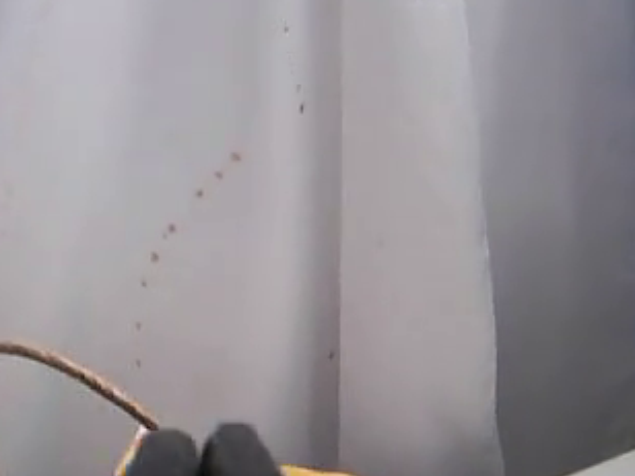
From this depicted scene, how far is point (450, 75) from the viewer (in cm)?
83.6

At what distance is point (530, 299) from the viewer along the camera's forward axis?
1.065 meters

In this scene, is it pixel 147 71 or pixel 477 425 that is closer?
pixel 147 71

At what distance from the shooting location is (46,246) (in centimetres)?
76.1

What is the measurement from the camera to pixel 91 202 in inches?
30.34

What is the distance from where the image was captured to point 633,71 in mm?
1089

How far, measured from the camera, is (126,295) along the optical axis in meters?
0.801

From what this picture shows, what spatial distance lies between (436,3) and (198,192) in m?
0.237

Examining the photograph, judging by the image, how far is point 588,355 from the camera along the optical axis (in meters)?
1.139

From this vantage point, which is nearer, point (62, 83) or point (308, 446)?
point (62, 83)

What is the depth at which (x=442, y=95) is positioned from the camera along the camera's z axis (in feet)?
2.743

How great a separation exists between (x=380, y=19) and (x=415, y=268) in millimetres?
206

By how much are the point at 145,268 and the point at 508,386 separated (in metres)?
0.443

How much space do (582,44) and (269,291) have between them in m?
0.417

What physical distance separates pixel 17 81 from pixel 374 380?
1.305ft

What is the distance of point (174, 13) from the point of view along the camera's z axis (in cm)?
76.5

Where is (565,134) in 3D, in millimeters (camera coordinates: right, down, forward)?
(241, -101, 1048)

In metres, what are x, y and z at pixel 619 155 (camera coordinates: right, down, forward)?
(0.307, -0.084, 1.104)

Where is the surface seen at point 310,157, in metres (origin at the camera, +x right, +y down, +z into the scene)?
(-0.006, -0.066, 0.839)

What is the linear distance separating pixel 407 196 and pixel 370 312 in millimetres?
106
